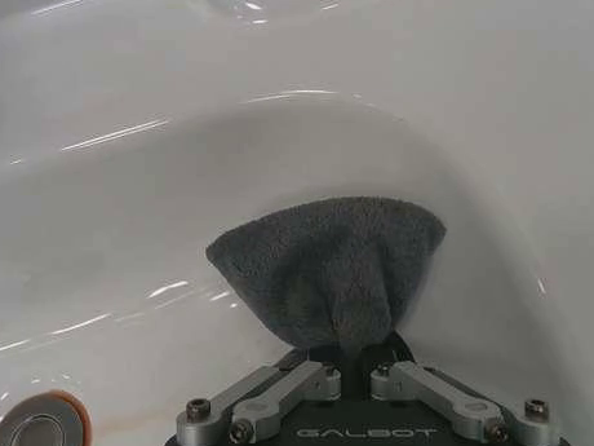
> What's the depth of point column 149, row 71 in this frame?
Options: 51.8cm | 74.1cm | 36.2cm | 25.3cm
25.3cm
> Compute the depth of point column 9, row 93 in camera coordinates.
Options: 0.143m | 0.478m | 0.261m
0.261m
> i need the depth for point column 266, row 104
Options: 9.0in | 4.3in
9.0in
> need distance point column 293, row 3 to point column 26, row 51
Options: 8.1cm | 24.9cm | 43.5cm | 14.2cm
14.2cm
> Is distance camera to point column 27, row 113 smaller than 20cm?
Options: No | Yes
No
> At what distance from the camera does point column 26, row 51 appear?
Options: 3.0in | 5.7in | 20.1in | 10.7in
10.7in
